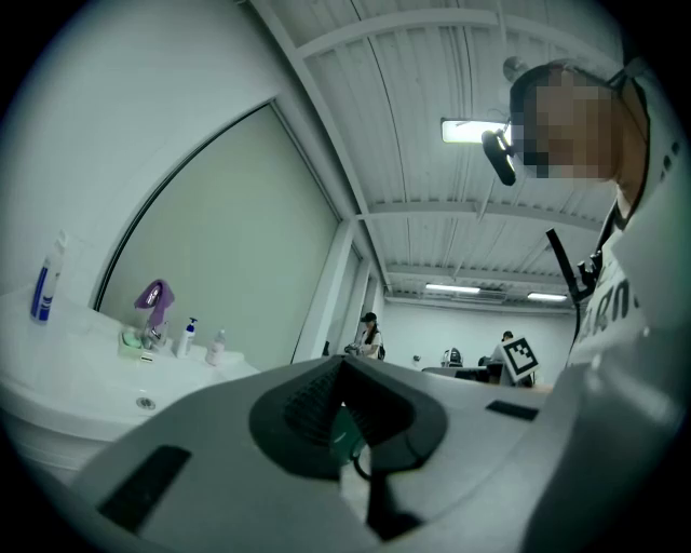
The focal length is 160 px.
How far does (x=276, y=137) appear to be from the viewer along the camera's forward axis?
104.3cm

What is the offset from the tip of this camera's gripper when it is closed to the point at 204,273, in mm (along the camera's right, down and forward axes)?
(-763, -63, 644)

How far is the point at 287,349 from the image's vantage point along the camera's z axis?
55.53 inches

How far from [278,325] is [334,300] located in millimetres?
686

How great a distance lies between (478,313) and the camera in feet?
11.11

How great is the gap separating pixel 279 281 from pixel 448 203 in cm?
207.7

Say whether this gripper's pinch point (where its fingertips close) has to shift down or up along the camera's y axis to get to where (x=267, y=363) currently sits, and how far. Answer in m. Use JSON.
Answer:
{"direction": "down", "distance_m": 0.677}

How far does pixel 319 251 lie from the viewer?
1.76m

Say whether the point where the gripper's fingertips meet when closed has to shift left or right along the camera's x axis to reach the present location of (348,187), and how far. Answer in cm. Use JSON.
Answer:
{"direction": "right", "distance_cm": 8.3}

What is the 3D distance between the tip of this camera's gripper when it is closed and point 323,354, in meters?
2.02

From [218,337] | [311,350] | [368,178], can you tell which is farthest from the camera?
[368,178]

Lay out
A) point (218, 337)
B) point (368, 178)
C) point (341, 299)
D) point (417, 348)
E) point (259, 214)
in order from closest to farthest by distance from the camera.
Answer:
point (218, 337) → point (259, 214) → point (368, 178) → point (341, 299) → point (417, 348)

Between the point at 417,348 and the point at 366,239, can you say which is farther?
the point at 417,348

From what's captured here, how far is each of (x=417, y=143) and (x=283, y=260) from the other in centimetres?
168.7

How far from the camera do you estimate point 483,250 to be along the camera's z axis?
219.2cm

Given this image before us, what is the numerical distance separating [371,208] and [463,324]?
365.7cm

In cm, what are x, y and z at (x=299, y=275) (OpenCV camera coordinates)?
(-38.6, 0.5, 150.6)

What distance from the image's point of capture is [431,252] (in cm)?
268.9

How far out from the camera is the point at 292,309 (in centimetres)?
144.4

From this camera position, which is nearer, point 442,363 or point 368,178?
point 368,178

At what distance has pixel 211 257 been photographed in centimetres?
78.2

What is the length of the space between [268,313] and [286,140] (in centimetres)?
146.9

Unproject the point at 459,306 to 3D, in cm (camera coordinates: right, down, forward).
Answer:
(286.6, 74.5, 340.6)

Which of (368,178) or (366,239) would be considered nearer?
(368,178)

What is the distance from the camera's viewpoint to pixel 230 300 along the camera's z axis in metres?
0.91

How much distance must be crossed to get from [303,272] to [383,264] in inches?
77.88

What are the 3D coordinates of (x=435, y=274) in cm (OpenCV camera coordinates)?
(187.7, -1.1, 296.4)
